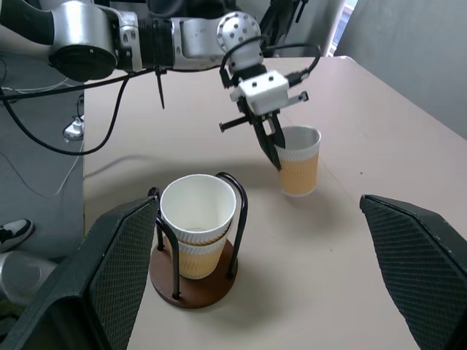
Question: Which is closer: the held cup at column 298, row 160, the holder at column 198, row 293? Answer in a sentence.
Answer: Between the holder at column 198, row 293 and the held cup at column 298, row 160, the nearer to the camera turns out to be the holder.

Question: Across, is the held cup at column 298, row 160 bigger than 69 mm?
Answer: no

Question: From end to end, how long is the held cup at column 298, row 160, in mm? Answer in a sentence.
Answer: Measured along its longest side, the held cup at column 298, row 160 is about 99 mm.

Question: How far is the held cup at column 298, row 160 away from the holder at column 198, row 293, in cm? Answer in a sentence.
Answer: From the held cup at column 298, row 160 to the holder at column 198, row 293 it is 20.6 cm.

